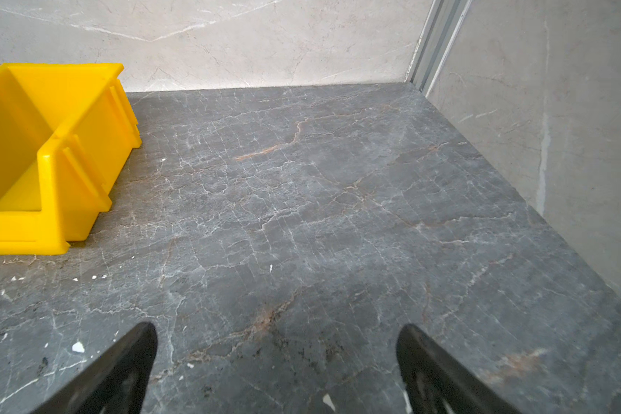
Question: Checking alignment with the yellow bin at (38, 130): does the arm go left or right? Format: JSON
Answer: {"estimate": "left"}

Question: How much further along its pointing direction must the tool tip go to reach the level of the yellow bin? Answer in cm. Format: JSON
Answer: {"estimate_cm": 21.6}

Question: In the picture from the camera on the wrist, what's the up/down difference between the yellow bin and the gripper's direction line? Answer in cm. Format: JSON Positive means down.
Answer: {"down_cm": -2.2}

